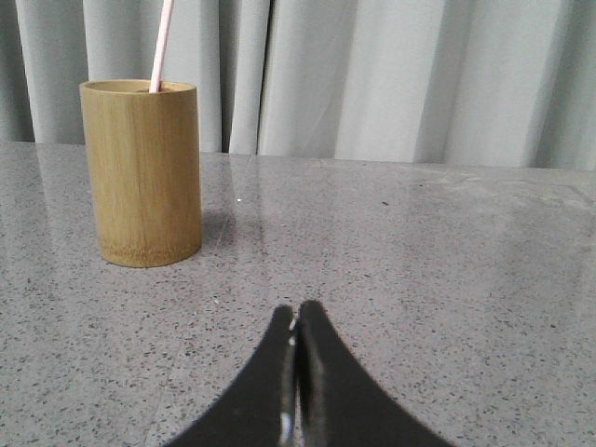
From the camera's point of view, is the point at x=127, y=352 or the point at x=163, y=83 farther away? the point at x=163, y=83
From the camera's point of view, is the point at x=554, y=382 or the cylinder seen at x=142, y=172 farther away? the cylinder seen at x=142, y=172
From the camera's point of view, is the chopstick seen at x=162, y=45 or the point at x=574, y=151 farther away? the point at x=574, y=151
